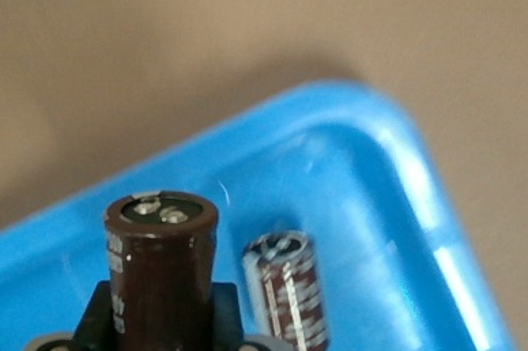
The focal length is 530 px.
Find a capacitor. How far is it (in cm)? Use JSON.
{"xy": [287, 291], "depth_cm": 20.7}
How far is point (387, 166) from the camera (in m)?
0.193
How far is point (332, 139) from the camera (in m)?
0.218
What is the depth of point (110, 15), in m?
0.221
